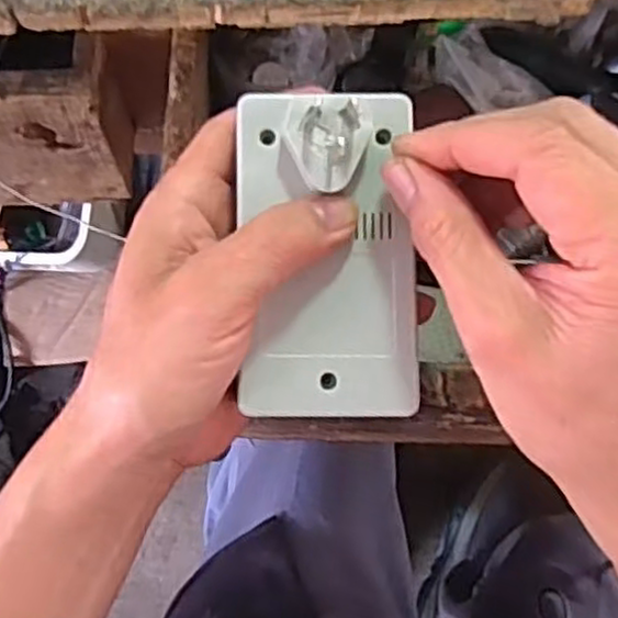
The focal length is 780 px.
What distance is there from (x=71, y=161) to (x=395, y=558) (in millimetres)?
352

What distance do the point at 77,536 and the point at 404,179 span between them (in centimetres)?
16.9

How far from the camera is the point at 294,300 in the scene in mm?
281

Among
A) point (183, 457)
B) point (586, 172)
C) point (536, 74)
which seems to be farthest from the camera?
point (536, 74)

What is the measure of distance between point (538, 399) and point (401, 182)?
3.06 inches

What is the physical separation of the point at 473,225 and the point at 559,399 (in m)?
0.056

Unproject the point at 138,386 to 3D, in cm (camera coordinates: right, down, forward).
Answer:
(-5.6, 2.4, 25.8)

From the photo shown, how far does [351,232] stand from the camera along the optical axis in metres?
0.274

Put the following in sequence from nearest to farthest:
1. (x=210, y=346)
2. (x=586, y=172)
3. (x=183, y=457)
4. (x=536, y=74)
(x=586, y=172) → (x=210, y=346) → (x=183, y=457) → (x=536, y=74)

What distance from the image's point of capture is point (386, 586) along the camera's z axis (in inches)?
22.48

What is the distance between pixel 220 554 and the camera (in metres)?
0.566

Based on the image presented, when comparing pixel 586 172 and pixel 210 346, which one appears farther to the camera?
pixel 210 346

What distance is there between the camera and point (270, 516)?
1.853 ft

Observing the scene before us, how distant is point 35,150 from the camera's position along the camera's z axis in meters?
0.426

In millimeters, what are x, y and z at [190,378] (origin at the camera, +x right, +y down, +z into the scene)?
(-40, 21, 259)

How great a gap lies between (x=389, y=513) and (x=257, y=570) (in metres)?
0.105

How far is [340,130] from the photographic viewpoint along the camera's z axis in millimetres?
268

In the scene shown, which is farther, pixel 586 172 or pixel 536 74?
pixel 536 74

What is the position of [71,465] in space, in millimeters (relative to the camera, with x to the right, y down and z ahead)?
(-81, 51, 270)

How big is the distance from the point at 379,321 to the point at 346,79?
0.258m

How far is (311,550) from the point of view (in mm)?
541

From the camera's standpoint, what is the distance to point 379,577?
0.569 m
